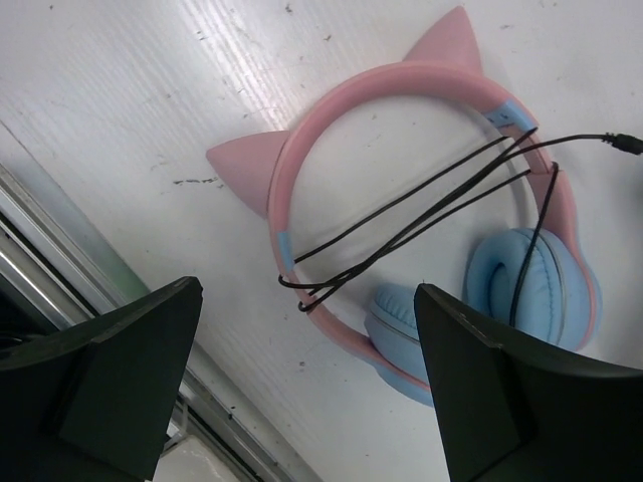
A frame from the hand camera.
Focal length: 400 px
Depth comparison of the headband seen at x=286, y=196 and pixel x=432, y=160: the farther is pixel x=432, y=160.
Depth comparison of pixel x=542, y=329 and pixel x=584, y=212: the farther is pixel x=584, y=212.
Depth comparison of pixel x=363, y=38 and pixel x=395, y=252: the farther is pixel x=395, y=252.
